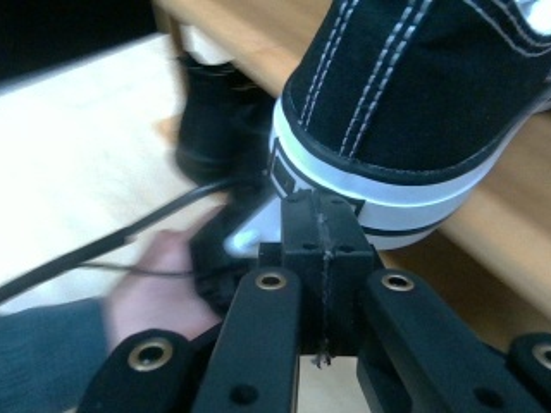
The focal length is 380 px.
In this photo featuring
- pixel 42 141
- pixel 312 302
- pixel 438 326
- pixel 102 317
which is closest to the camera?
pixel 438 326

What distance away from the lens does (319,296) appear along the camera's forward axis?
8.2 cm

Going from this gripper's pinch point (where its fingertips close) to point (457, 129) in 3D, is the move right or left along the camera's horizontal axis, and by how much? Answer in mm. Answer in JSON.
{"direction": "right", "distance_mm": 49}

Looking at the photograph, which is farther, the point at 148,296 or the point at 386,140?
the point at 148,296

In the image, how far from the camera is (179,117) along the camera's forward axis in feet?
1.072

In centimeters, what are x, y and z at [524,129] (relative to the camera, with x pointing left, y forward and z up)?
(-11.7, 17.5, 3.6)

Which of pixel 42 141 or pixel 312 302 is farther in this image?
pixel 42 141

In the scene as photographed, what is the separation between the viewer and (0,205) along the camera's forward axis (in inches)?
14.26

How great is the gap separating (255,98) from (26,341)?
8.08 inches

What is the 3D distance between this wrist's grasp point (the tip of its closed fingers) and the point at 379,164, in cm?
3.9

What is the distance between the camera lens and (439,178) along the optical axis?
0.423 feet

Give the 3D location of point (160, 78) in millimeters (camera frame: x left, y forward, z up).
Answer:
(148, 482, 166)

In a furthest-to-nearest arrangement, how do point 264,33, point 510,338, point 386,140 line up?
point 510,338 > point 264,33 > point 386,140

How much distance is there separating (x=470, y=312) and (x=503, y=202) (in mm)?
200

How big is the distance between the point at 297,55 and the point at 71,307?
20.4 centimetres

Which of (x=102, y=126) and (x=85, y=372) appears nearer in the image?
(x=85, y=372)

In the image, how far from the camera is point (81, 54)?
63.4 cm

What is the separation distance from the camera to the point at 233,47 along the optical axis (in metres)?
0.201

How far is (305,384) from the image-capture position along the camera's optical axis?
28.0cm

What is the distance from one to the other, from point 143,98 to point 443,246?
0.378 metres

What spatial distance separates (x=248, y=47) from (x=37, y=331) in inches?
7.96

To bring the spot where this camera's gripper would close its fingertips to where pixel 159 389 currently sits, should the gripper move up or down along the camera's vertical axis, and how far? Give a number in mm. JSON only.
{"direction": "down", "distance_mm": 19}

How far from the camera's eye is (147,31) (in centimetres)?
61.6

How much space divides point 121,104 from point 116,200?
14.7 cm

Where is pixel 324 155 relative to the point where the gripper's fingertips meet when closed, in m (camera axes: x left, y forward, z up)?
(-0.009, 0.020, 0.024)

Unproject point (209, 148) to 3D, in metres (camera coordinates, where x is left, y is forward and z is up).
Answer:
(0.057, 0.324, 0.050)

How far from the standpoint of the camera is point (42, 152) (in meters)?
0.403
